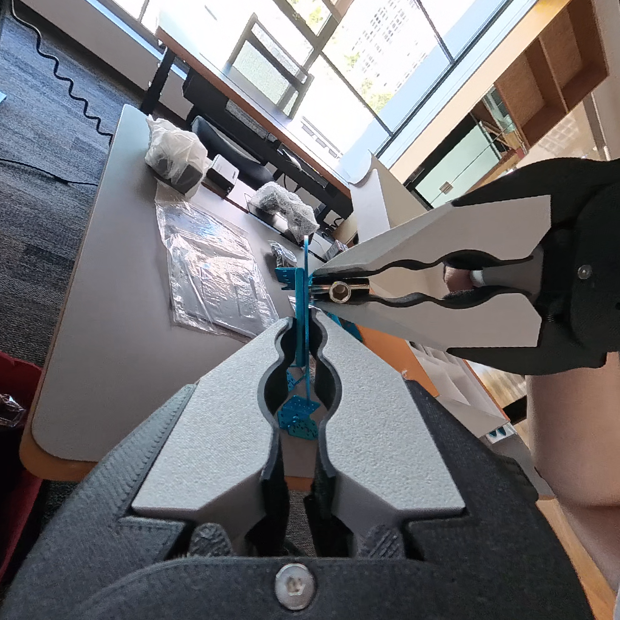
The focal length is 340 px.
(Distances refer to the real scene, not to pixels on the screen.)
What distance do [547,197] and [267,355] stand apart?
5.37 inches

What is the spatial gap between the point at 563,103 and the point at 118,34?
394.5 cm

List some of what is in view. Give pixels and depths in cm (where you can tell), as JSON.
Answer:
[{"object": "bare forearm", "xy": [586, 439], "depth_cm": 26.0}, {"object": "flat clear plastic bag", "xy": [211, 275]}]

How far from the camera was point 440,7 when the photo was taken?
11.147ft

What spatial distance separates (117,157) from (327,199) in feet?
4.47

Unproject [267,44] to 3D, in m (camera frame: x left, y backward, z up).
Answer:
(0.231, -2.026, 1.408)

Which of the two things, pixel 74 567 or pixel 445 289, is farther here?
pixel 445 289

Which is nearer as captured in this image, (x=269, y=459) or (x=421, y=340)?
(x=269, y=459)

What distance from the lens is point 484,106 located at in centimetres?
352.2

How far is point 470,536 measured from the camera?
56 millimetres

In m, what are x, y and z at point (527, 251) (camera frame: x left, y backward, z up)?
(-0.094, -0.153, 0.024)

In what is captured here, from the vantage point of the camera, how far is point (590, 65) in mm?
3669

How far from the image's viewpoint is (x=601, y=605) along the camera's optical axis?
1.07 meters

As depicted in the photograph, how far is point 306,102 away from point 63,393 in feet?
12.99

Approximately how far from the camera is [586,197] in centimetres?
15.2

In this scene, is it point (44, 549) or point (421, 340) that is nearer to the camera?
point (44, 549)

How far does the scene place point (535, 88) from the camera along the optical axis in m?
3.76

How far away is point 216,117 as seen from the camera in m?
1.45
